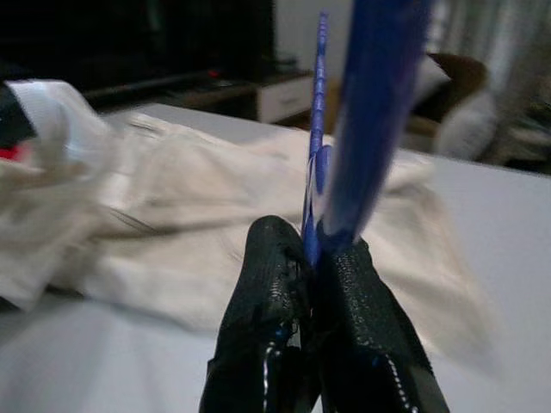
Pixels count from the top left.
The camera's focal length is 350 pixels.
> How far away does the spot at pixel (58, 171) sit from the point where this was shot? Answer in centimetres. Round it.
About 30 centimetres from the camera.
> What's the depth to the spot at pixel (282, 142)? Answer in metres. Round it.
Roughly 0.54 metres from the viewpoint.
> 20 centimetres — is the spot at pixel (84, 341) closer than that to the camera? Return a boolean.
False
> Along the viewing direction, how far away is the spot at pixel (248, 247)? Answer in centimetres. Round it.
About 8 centimetres from the camera.
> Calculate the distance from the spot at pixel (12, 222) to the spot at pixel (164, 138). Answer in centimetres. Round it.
Just about 25 centimetres.
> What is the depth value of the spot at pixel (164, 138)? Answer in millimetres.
It's 501 millimetres away.
